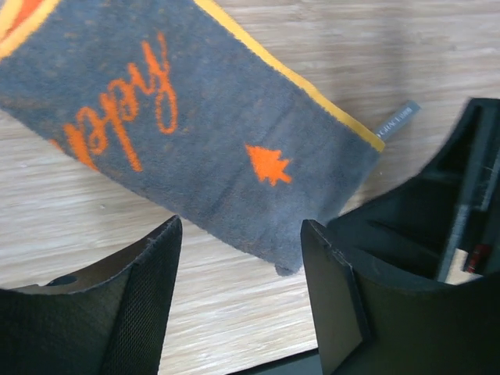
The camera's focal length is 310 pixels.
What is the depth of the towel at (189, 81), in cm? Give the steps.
Real size ≈ 13.4 cm
Edges: (130, 189), (227, 15)
Size in the image = √((227 − 130)² + (189 − 15)²) = 199 px
Distance from the camera = focal length × real size ÷ size in the image = 310 × 13.4 ÷ 199 = 20.9 cm
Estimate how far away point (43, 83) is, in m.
0.173
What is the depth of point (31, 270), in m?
0.205
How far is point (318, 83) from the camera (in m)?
0.236
